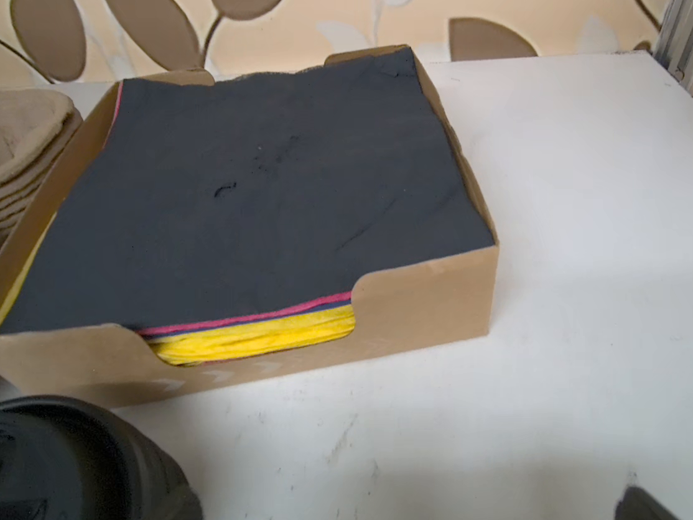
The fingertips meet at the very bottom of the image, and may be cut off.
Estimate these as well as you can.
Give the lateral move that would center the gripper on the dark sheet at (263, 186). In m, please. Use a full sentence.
The arm's lateral step to align the jaws with the dark sheet at (263, 186) is 0.071 m left.
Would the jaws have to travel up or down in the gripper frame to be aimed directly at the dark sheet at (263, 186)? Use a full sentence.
To aim directly at the dark sheet at (263, 186), the end effector must shift, in its own frame, up.
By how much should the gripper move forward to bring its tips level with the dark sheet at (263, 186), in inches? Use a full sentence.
The forward distance from the fingertips along the gripper's axis to the dark sheet at (263, 186) is 5.9 in.
